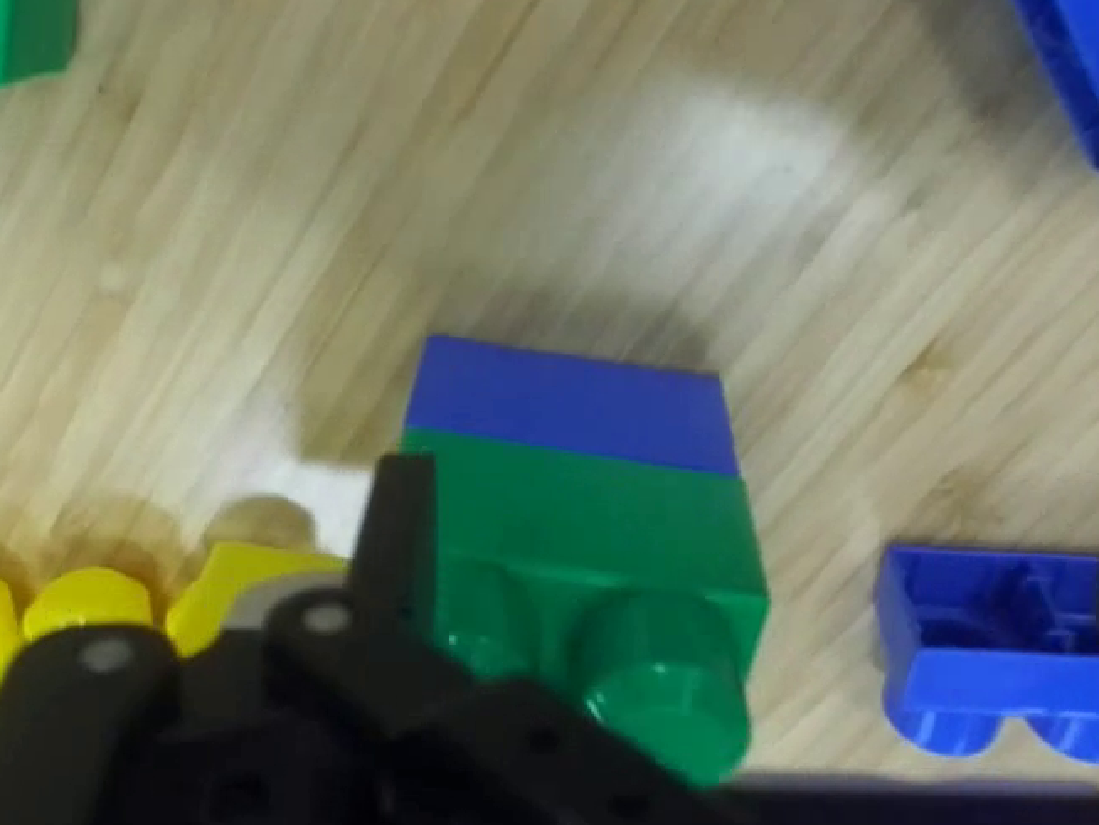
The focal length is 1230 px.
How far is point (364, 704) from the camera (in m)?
0.10
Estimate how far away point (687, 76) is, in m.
0.23
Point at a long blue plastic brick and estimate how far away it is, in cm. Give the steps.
Position in the image: (546, 399)
Opposite edges: (414, 381), (729, 426)
Apparent span = √((729 − 414)² + (426 − 381)²) = 318 px
True span ≈ 6.2 cm
Depth = focal length × true span / apparent span = 1230 × 6.2 / 318 = 24.0 cm
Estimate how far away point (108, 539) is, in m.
0.28
